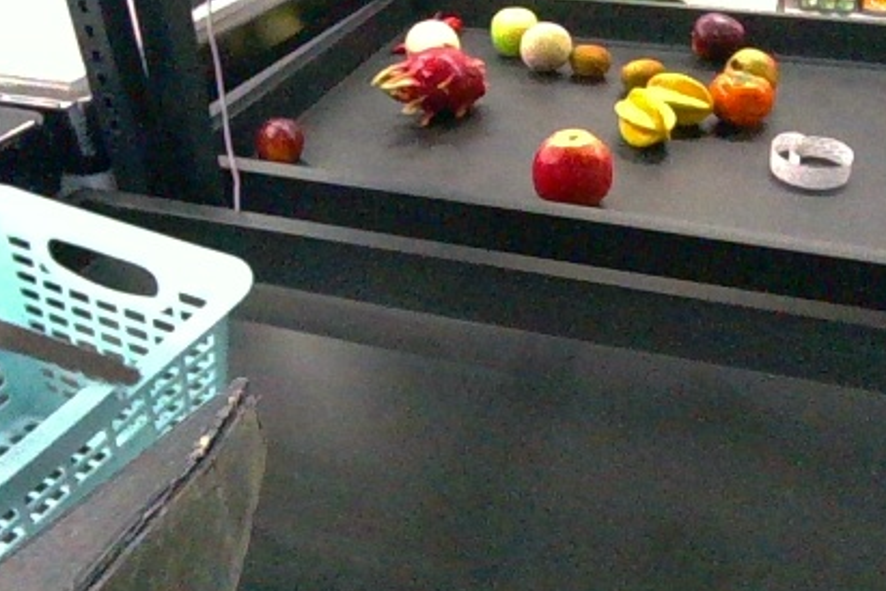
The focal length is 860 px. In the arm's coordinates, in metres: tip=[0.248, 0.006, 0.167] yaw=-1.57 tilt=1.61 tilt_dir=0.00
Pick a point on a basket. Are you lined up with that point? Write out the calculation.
Basket: at (24, 466)
Where the gripper would land if lowered straight down: below the image
Gap right in the image ≈ -0.261 m
Gap up in the image ≈ 0.237 m
Image right, in the arm's axes = (cos(yaw), sin(yaw)) = (cos(-1.57), sin(-1.57)) = (0.001, -1.000)
Image up, in the arm's axes = (-sin(yaw), cos(yaw)) = (1.000, 0.001)
Move = gap right · image right + gap up · image up = -0.261 · (0.001, -1.000) + 0.237 · (1.000, 0.001) = (0.237, 0.261) m
New position = tip + move = (0.248, 0.006) + (0.237, 0.261) = (0.485, 0.267) m
Length of the move = √(0.237² + 0.261²) = 0.353 m
Lined up (within 0.02 m)? 0.353 ≥ 0.02, so no
